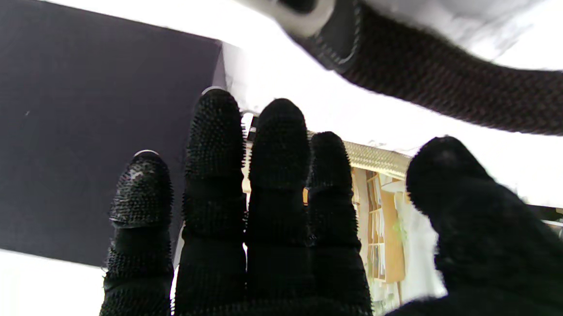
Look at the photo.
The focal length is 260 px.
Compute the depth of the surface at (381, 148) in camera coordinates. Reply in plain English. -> Relative to the camera, the surface at (381, 148) sits at a depth of 15.6 in.
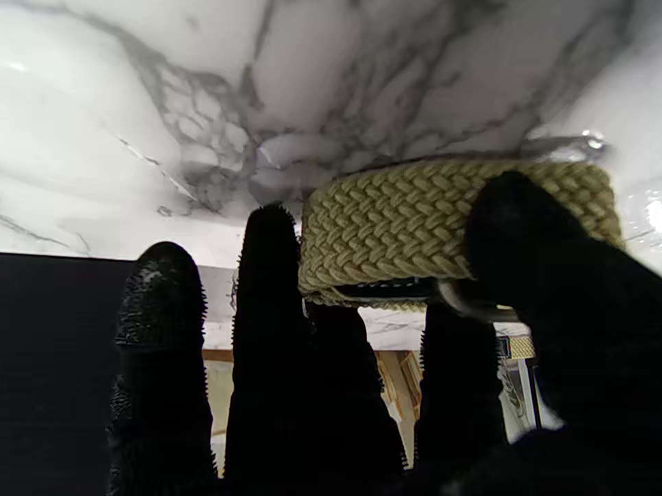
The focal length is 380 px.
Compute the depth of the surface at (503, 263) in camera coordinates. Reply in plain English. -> Relative to the camera, the surface at (503, 263) sits at a depth of 2.7 in.
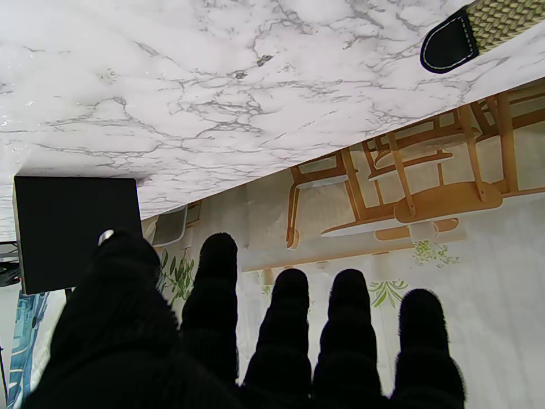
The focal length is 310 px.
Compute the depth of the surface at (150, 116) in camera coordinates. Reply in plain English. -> Relative to the camera, the surface at (150, 116) sits at a depth of 11.4 in.
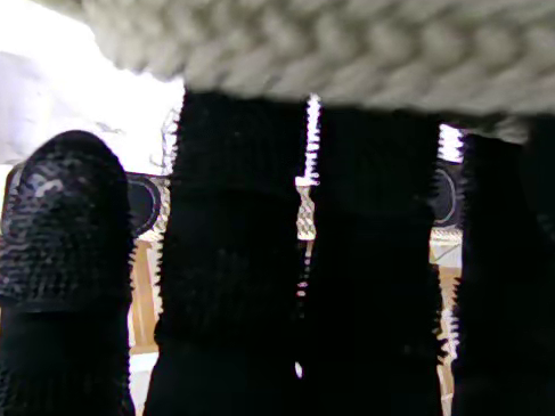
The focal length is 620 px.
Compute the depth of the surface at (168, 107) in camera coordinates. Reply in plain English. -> Relative to the camera, the surface at (168, 107) sits at a depth of 8.9 in.
